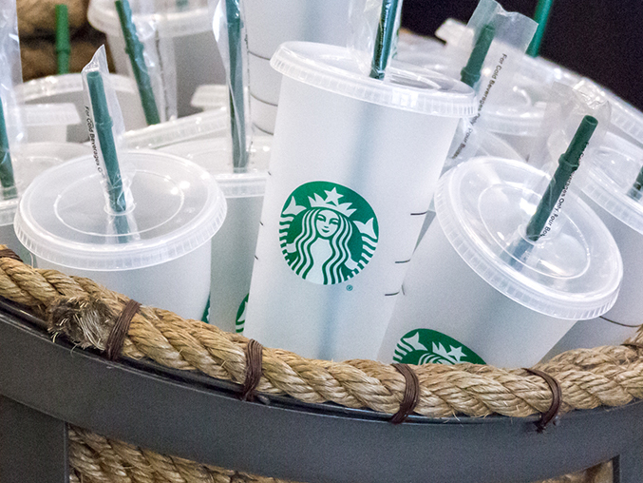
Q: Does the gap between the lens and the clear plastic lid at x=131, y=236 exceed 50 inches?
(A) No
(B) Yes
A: A
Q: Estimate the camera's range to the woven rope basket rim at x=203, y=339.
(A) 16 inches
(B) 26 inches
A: B
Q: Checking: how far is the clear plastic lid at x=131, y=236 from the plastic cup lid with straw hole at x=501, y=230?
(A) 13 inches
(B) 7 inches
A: B
